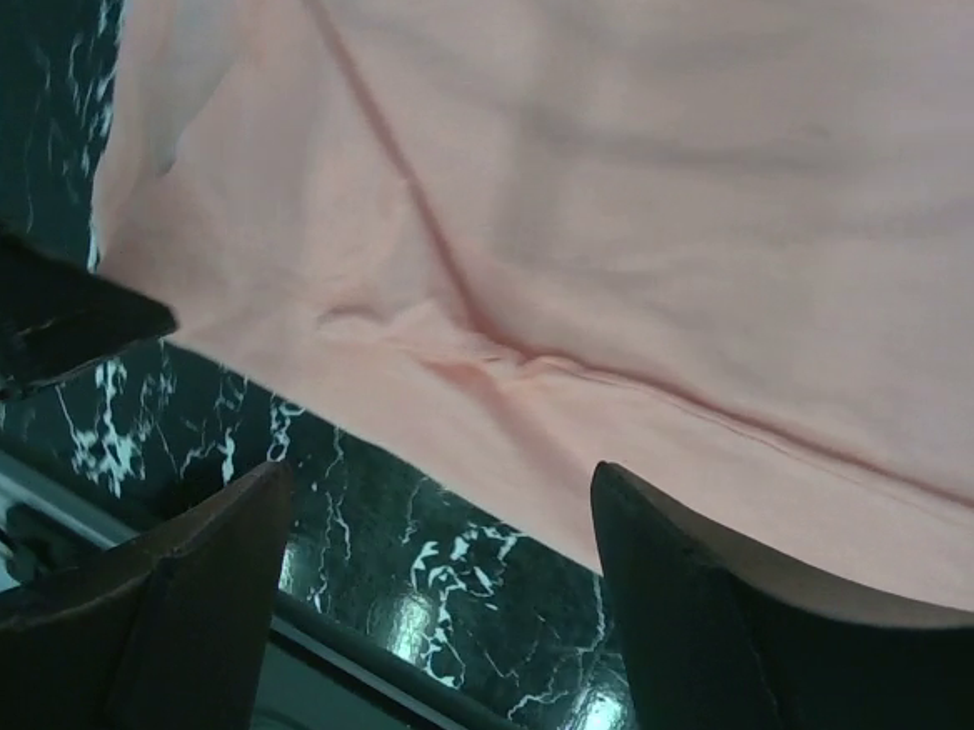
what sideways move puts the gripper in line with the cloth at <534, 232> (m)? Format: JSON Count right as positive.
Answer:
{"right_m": 0.041}
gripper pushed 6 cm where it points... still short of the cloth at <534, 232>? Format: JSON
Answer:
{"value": true}
